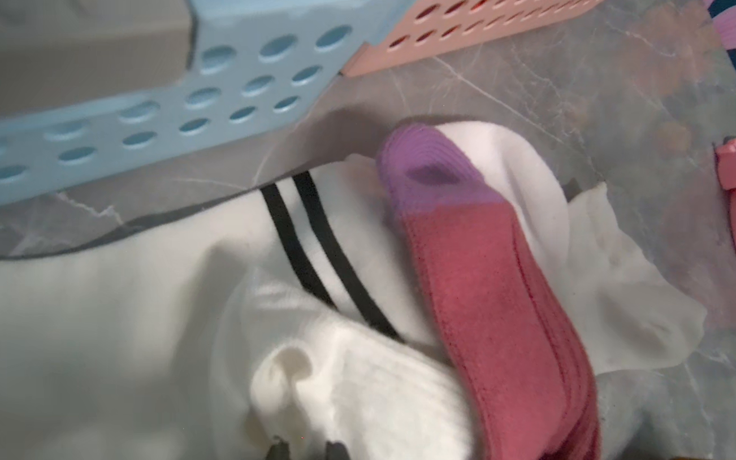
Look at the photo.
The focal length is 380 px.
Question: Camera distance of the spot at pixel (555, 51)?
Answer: 0.251 m

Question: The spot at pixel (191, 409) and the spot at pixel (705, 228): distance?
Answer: 0.344 m

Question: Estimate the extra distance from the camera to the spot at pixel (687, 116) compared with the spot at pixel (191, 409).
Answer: 0.220 m

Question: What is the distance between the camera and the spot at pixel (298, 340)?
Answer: 0.091 m

